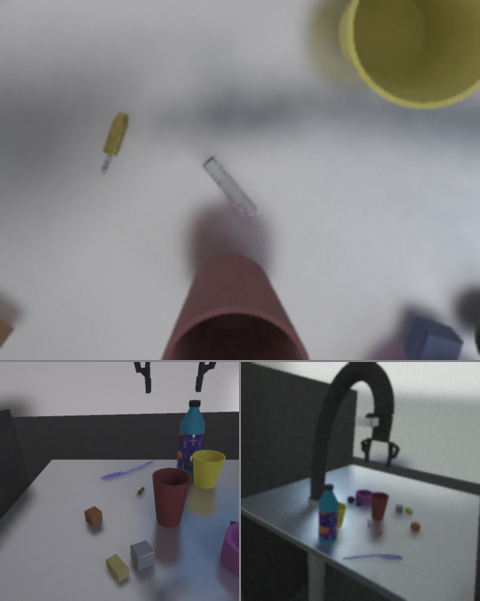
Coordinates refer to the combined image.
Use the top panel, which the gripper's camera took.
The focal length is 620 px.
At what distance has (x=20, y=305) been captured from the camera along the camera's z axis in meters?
0.416

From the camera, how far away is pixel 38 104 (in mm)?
388

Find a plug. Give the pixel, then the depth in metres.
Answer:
[114, 139], 0.385 metres

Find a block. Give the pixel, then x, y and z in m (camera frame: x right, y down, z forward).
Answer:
(432,346), at (0.119, 0.103, 0.405)

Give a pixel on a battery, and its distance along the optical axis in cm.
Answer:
[229, 188], 39.3 cm

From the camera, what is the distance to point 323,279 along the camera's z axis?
0.419 metres

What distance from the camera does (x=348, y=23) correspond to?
0.303 meters
